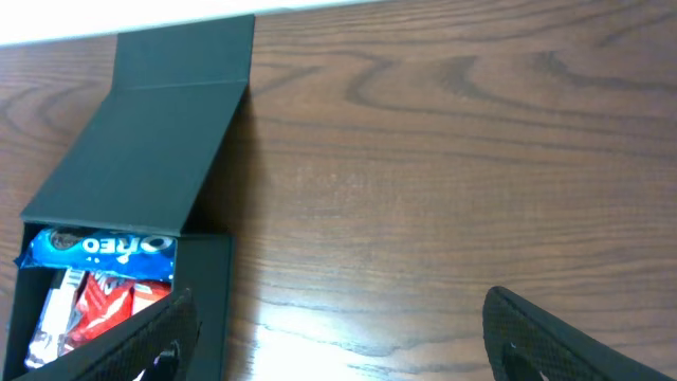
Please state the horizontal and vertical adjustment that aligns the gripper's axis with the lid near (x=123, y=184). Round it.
21 centimetres left, then 6 centimetres down
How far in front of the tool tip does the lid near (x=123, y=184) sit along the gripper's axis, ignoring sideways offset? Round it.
23 centimetres
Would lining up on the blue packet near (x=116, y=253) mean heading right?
no
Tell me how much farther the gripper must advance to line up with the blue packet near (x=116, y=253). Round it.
19 centimetres
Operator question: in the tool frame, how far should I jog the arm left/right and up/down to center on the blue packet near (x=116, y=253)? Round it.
21 centimetres left, then 12 centimetres down
